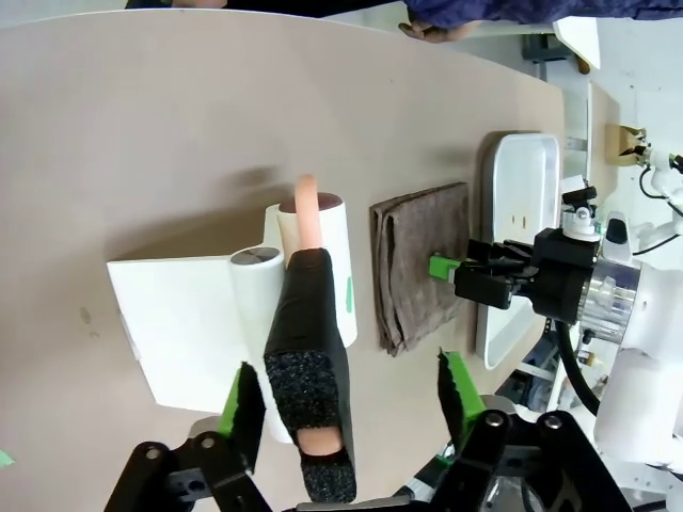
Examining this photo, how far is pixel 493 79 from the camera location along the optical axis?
458mm

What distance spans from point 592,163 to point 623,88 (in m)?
2.02

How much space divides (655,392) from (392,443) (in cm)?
32.8

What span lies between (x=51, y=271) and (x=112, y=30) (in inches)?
5.47

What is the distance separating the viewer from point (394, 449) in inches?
18.77

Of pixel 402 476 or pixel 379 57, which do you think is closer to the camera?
pixel 379 57

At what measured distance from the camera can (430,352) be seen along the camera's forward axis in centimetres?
47.8

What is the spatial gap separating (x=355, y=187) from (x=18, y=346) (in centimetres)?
27.7

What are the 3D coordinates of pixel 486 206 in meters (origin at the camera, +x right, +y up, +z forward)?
(0.182, 0.093, 0.484)

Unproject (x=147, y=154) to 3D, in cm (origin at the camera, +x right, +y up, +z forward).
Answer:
(-11.6, 7.0, 19.5)

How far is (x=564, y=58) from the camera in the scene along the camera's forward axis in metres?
2.72

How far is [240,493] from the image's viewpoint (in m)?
0.08

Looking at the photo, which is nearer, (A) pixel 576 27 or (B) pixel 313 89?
(B) pixel 313 89

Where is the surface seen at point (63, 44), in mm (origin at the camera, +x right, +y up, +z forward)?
(-153, 124, 138)

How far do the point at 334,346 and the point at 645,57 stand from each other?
394.0 cm

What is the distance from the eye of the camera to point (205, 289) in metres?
0.19

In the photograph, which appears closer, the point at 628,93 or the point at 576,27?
the point at 576,27

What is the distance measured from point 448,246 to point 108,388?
1.206 ft

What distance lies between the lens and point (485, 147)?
472mm

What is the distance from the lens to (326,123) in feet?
0.92

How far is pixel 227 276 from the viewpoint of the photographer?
7.12 inches

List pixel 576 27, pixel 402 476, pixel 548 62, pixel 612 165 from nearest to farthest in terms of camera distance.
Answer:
pixel 402 476
pixel 576 27
pixel 612 165
pixel 548 62

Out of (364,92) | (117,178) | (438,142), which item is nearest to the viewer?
(117,178)
